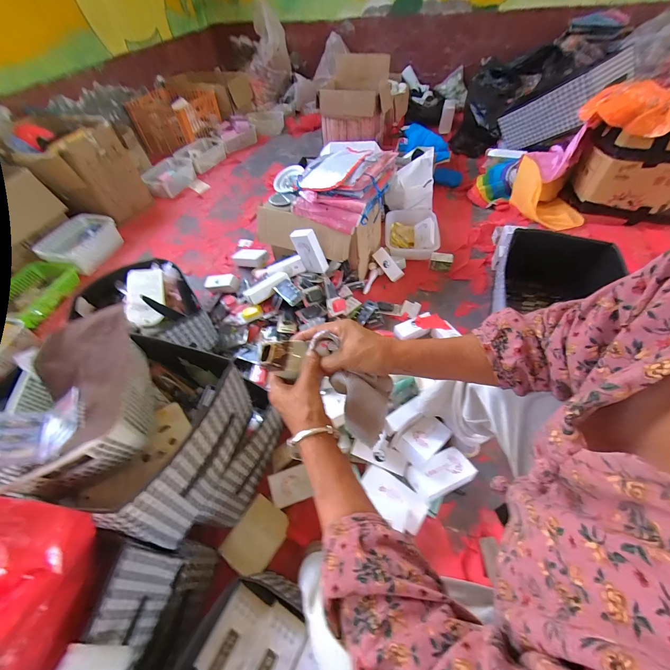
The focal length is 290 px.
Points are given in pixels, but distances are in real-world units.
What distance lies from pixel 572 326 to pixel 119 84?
2.544 meters

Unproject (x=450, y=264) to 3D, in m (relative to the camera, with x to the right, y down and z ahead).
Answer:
(0.452, -0.277, 1.151)

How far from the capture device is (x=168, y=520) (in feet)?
1.547

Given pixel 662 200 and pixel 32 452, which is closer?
pixel 32 452

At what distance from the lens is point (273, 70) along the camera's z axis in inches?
79.02

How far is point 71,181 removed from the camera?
1.278 meters

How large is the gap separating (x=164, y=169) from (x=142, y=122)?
0.623m

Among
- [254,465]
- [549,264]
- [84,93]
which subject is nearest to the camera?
[254,465]

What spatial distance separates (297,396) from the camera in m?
0.333

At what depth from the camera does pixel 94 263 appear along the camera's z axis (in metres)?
1.321

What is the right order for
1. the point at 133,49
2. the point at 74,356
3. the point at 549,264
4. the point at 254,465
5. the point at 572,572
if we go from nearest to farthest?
the point at 572,572 → the point at 74,356 → the point at 254,465 → the point at 549,264 → the point at 133,49

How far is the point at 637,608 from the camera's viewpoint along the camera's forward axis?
122mm

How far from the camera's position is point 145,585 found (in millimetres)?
448

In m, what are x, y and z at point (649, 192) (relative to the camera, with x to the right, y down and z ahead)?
(1.252, -0.568, 1.168)

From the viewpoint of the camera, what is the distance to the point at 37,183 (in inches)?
49.36

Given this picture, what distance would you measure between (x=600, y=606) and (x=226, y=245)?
4.772 feet

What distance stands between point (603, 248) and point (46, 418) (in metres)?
1.466

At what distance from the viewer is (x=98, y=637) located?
0.371 metres

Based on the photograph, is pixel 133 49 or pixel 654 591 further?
pixel 133 49

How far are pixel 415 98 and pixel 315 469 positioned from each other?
8.656 feet

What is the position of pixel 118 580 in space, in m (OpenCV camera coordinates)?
(-0.297, 0.338, 0.403)

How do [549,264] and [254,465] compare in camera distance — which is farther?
[549,264]

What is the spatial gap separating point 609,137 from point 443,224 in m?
0.667
